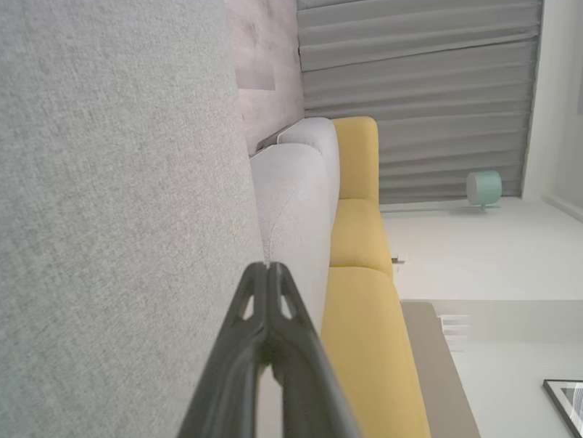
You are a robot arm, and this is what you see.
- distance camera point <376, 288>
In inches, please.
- I'd estimate 63.4 inches.
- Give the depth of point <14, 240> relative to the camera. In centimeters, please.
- It's 10.7 centimeters away.
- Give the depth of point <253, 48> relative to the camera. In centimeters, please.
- About 185.1 centimeters.
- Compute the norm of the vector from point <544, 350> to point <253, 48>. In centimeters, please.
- 224.9 centimeters
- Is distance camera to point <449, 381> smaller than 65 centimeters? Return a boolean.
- false
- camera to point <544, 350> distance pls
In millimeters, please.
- 1974 millimeters from the camera.
